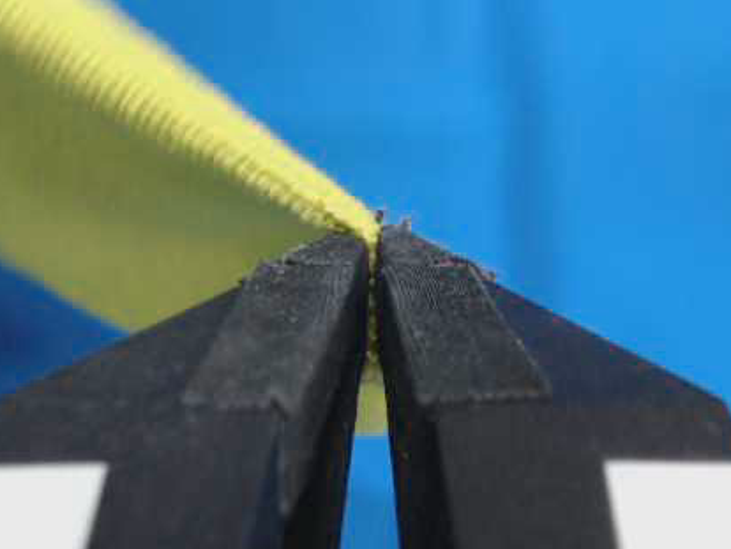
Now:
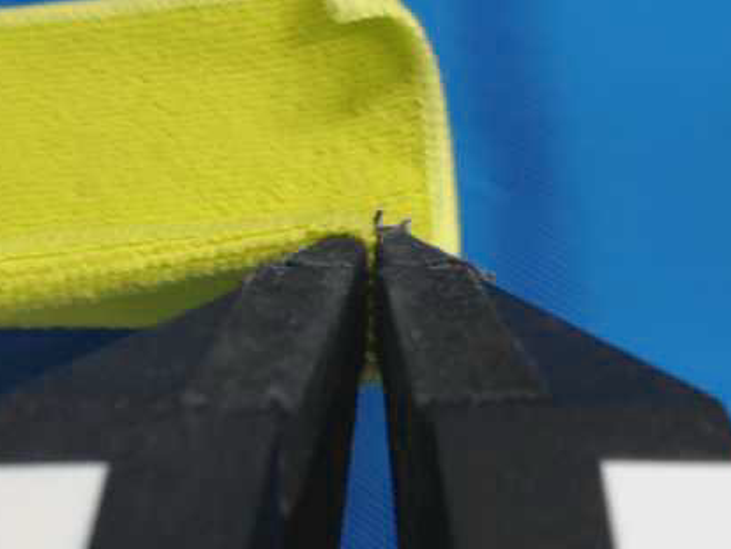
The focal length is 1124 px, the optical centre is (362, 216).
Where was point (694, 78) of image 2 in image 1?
[632, 88]
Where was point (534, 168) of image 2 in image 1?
[524, 135]
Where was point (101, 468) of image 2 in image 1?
on the gripper
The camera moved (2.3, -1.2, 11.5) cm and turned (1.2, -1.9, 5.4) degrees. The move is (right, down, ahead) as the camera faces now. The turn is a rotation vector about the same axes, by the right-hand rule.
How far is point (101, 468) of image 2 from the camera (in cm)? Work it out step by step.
Same point in image 1: it moves with the camera, so can't triangulate
Depth ≈ 7.2 cm
